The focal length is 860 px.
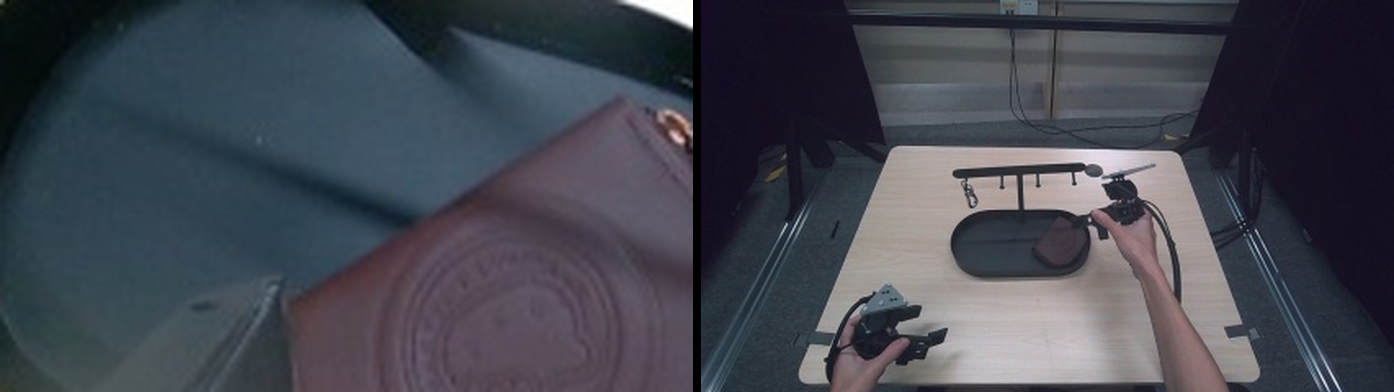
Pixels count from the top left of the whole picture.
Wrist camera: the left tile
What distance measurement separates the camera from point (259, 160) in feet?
0.893

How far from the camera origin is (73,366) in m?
0.281

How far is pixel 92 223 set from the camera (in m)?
0.302

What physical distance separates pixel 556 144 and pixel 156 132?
0.160m

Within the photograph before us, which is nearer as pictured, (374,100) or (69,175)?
(374,100)

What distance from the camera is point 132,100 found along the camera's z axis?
31.5cm

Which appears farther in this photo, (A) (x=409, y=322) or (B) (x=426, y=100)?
(B) (x=426, y=100)

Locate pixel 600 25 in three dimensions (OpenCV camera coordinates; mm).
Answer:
(61, -41, 202)

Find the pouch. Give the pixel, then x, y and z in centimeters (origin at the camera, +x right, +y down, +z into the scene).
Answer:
(548, 378), at (4.0, 3.6, 16.5)

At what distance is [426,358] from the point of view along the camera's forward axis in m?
0.180

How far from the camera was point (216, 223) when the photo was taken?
272 millimetres

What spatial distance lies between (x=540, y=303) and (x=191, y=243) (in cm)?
13.4

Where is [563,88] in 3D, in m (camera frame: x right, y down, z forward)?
(0.057, -0.028, 0.222)

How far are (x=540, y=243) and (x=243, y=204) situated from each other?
11.7 cm

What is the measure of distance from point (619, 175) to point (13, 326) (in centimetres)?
21.5

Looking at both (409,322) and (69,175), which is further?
(69,175)

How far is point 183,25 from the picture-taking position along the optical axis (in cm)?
31.5

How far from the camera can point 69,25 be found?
13.25 inches
